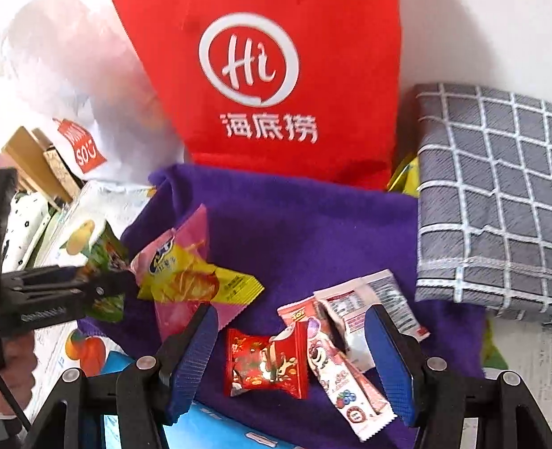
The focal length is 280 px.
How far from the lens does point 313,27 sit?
0.146 meters

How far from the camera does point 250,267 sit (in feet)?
0.831

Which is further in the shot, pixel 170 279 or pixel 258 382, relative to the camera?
pixel 170 279

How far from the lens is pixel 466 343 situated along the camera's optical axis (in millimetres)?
141

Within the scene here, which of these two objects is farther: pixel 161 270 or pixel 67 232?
pixel 67 232

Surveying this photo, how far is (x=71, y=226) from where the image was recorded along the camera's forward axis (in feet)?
1.214

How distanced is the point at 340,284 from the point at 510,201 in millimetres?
169

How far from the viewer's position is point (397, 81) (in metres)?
0.162

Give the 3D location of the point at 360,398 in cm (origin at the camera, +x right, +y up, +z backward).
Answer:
(5.1, -10.8, -14.0)

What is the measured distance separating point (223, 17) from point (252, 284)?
20.8cm

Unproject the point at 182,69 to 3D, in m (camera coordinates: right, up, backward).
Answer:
(-0.084, 0.138, -0.206)

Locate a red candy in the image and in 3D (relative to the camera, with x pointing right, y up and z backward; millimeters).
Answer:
(266,365), at (-7, -97, -173)

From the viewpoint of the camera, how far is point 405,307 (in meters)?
0.185

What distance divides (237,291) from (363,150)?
0.158 metres

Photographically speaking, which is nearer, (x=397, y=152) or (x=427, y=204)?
(x=427, y=204)

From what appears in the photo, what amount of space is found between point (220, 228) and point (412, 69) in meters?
0.273

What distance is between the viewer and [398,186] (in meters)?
0.243

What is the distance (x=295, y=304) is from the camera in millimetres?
221
